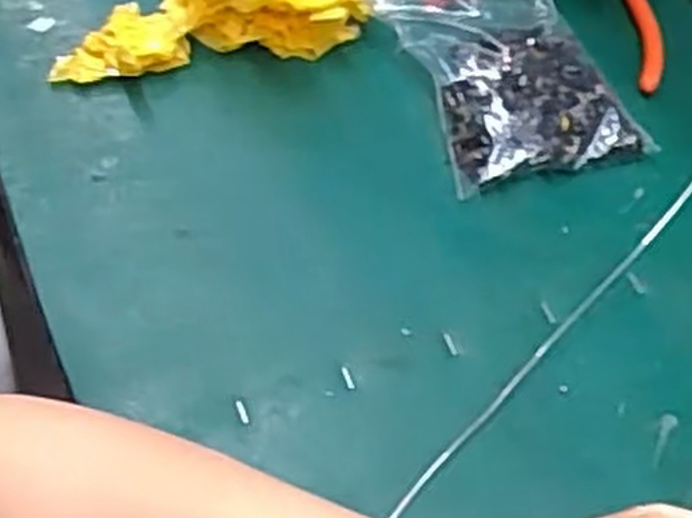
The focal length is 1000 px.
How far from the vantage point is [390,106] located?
517 millimetres

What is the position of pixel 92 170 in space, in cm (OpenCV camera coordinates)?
(-12.2, -4.3, 48.3)

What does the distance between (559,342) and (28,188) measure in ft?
0.83

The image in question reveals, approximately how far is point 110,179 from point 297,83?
0.11 meters

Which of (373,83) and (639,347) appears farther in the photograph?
(373,83)

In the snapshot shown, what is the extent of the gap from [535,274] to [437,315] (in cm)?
5.2

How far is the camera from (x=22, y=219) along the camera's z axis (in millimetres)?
462

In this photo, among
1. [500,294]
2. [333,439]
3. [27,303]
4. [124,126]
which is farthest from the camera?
[27,303]

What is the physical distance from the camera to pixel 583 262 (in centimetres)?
45.4

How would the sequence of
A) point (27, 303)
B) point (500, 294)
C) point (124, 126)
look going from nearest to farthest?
point (500, 294)
point (124, 126)
point (27, 303)

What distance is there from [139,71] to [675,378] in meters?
0.30

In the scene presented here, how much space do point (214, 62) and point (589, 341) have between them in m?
0.25

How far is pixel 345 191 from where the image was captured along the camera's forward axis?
479 mm

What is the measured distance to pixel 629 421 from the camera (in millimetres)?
405

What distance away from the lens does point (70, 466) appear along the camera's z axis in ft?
1.09

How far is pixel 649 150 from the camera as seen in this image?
491mm

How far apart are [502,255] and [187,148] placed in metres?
0.16

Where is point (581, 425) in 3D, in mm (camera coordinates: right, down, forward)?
(95, 66, 406)

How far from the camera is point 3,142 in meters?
0.50

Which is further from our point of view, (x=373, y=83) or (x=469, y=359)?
(x=373, y=83)

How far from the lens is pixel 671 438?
401mm

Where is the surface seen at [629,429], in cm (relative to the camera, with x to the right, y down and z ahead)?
(11.3, 6.7, 40.3)
